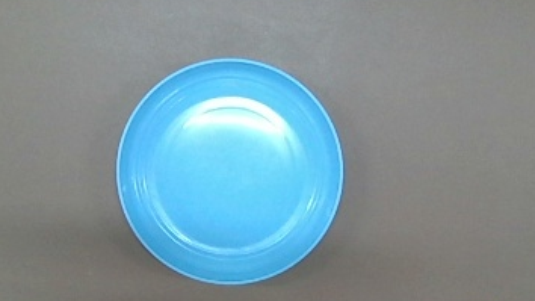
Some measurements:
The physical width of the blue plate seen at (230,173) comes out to 19.9 centimetres.
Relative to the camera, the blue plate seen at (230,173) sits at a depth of 53.0 centimetres.
